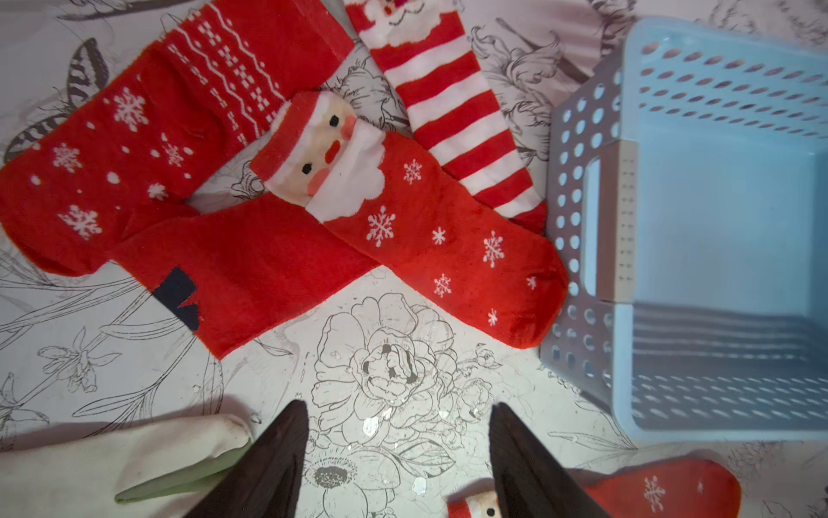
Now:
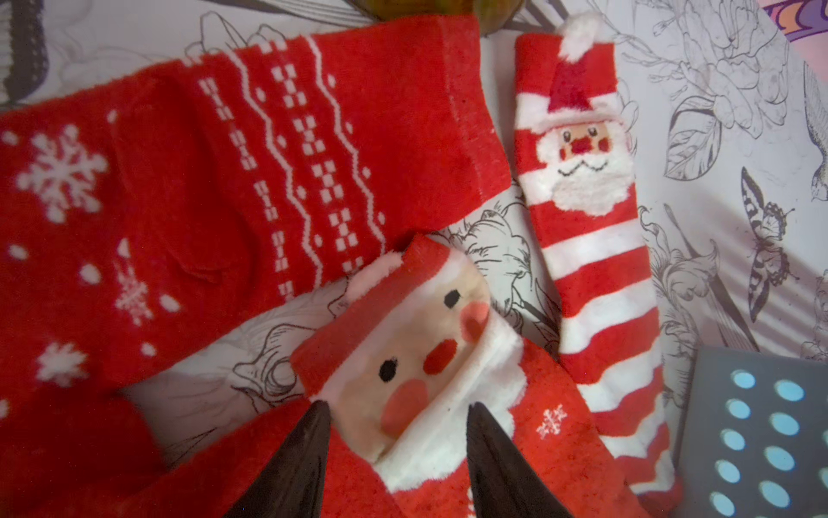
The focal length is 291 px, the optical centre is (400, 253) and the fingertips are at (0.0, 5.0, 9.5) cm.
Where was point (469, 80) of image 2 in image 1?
out of view
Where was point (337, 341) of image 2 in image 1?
[272, 156]
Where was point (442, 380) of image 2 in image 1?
[334, 162]
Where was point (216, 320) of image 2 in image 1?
[212, 158]
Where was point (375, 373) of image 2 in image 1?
[300, 171]
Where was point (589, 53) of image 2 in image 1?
out of view
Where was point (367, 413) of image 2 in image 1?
[299, 191]
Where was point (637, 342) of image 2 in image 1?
[475, 115]
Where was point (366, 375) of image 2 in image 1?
[295, 173]
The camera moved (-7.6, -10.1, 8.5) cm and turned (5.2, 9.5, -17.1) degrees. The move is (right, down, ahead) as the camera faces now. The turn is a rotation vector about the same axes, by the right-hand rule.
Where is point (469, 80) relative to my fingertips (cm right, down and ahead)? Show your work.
In image 1: out of view, so can't triangulate
Estimated depth ≈ 11.5 cm
Right of the camera ≈ 2.8 cm
Down from the camera ≈ -6.4 cm
From the fingertips = (right, down, depth) − fingertips = (2.8, -6.4, 11.5) − (0.0, 5.0, 9.5) = (2.8, -11.4, 2.0) cm
If I closed now, would that point be between the fingertips? no
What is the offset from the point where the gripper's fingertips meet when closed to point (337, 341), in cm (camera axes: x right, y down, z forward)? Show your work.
In image 1: (272, 156)
Lens distortion: small
Without the rotation = (272, 156) rotated by (-5.2, -9.5, 17.1) degrees = (249, 136)
Parallax in y = 136 − 341 = -205 px
Pixels from centre = 136 − 253 = -117 px
Depth = (focal length × move down − pixels from centre × move ahead) / parallax = (291 × (-10.1) − (-117) × 8.5) / (-205) = (-2939.1 − (-994.5)) / (-205) = -1944.6 / (-205) = 9.5 cm
Right of the camera ≈ -2.0 cm
Down from the camera ≈ 2.7 cm
From the fingertips = (right, down, depth) − fingertips = (-2.0, 2.7, 9.5) − (0.0, 5.0, 9.5) = (-2.0, -2.3, 0.0) cm
If I closed now, would that point be between the fingertips? no
